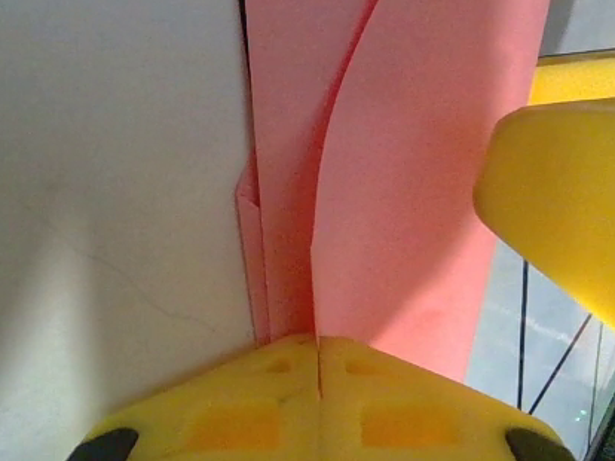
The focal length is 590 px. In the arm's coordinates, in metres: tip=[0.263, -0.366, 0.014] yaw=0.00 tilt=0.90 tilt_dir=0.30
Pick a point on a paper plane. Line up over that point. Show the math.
Paper plane: pixel (410, 89)
Going straight down, the gripper lands at: (290, 356)
Error right in the picture ≈ 0.027 m
Error up in the picture ≈ 0.042 m
Picture right, in the arm's axes = (cos(yaw), sin(yaw)) = (cos(0.00), sin(0.00)) = (1.000, 0.000)
Picture up, in the arm's axes = (-sin(yaw), cos(yaw)) = (0.000, 1.000)
Move = error right · picture right + error up · picture up = 0.027 · (1.000, 0.000) + 0.042 · (0.000, 1.000) = (0.027, 0.042) m
New position = tip + move = (0.263, -0.366) + (0.027, 0.042) = (0.290, -0.324) m
Distance to move = √(0.027² + 0.042²) = 0.050 m
Lined up before the move (within 0.02 m)? 0.050 ≥ 0.02, so no
